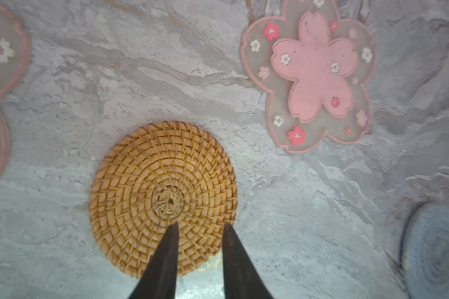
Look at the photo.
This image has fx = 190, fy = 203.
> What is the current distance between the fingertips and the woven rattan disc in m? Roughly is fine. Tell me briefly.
About 0.05 metres from the woven rattan disc.
